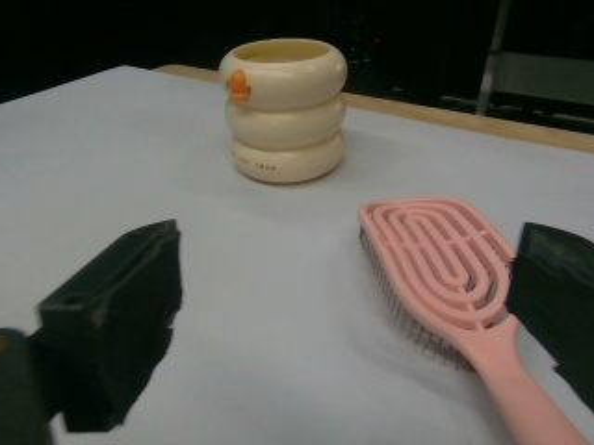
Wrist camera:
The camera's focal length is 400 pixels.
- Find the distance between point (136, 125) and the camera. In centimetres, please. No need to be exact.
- 46 centimetres.
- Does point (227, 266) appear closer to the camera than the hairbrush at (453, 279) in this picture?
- Nope.
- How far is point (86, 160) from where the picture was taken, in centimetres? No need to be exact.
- 40 centimetres.
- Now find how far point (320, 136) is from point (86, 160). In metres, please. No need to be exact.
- 0.24 metres.
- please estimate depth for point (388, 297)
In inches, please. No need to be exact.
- 9 inches.
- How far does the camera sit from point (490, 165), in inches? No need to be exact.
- 14 inches.
